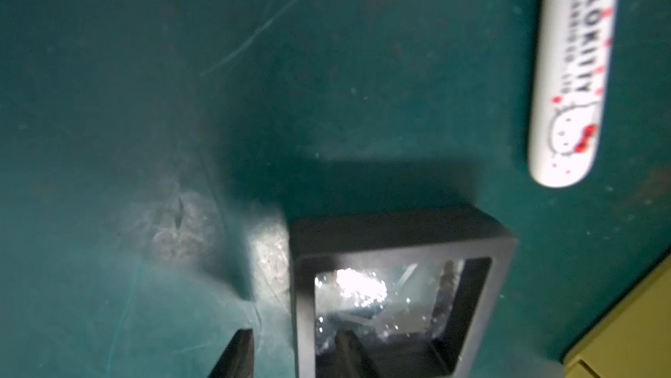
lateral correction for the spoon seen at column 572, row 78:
right
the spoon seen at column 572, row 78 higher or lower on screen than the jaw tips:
higher
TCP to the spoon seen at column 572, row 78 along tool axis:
1.4 cm
